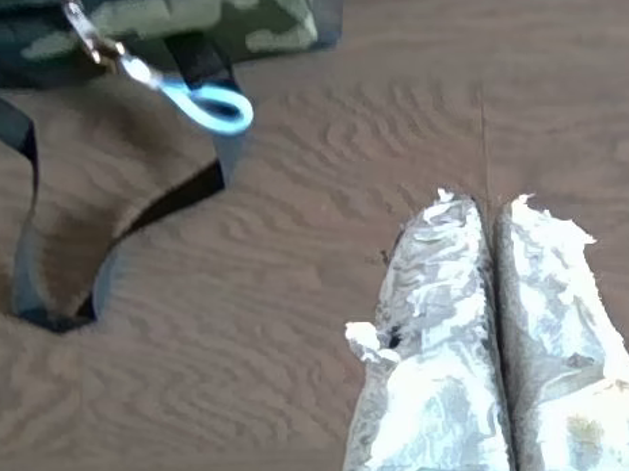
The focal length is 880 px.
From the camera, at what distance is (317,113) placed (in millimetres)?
651

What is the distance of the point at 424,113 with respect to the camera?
0.64 m

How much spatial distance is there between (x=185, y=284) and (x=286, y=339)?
86 millimetres

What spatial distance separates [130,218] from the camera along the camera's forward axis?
2.184ft

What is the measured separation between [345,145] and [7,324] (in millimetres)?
283

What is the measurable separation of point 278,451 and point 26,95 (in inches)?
13.02

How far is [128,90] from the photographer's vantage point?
0.68 m

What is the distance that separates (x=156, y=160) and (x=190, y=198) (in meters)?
0.05

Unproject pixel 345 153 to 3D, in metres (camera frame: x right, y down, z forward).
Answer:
(0.024, -0.059, 0.642)

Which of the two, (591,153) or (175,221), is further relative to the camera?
(175,221)

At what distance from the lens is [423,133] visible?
2.077ft

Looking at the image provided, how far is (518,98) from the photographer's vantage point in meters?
0.62

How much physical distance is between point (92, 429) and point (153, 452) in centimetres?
4.9

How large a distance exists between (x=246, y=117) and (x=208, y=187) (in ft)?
0.20

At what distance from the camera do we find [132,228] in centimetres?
64.8

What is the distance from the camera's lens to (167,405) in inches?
25.26

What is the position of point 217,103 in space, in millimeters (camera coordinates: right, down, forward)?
(-61, -86, 591)

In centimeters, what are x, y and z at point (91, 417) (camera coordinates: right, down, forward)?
(-16.0, 13.4, 65.1)

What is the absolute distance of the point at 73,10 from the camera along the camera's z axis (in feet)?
1.71
